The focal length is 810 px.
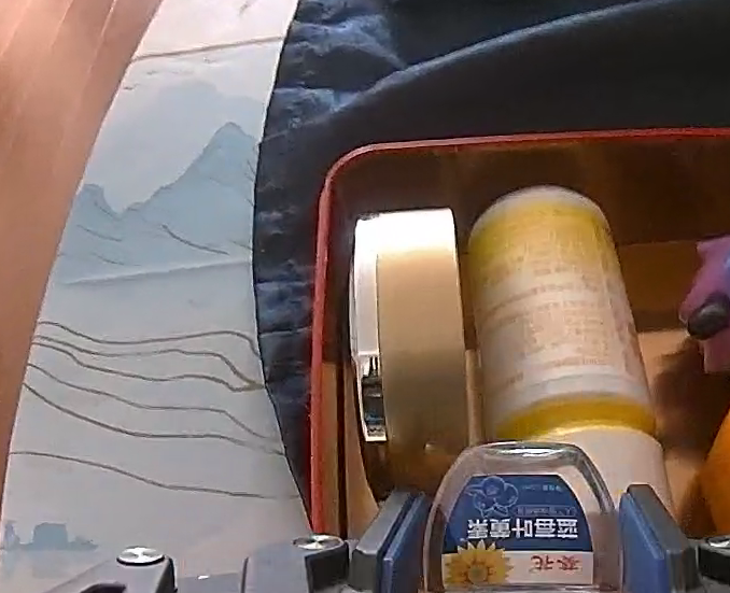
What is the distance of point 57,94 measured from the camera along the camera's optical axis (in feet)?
5.67

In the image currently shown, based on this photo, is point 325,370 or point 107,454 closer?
point 325,370

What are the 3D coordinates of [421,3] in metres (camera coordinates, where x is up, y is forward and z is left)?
(0.144, 0.380, -0.024)

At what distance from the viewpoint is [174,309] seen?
28.8cm

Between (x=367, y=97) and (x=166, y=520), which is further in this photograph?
(x=367, y=97)

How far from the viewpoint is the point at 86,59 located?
5.907 ft

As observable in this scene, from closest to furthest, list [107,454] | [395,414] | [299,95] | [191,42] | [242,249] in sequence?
[395,414] → [107,454] → [242,249] → [299,95] → [191,42]

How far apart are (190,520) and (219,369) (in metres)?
0.05

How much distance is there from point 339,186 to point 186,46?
20.3 centimetres

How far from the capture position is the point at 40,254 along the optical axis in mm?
1419

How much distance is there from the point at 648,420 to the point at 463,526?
6.7 cm

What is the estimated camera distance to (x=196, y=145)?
34.3 centimetres

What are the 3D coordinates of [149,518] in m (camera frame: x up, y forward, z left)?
(-0.068, 0.239, 0.069)

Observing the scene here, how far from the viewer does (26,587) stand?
0.23 meters

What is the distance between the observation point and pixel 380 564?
0.11 meters

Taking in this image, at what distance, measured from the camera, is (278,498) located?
9.38 inches

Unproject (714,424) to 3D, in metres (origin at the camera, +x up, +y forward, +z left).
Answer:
(-0.039, 0.223, -0.104)

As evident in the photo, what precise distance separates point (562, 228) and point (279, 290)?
0.346 feet

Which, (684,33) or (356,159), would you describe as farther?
(684,33)

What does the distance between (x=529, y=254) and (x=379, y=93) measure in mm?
122

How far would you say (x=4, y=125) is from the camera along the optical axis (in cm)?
167.9

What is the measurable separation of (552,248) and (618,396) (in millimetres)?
49

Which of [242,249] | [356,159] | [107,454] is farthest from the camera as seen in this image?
[242,249]
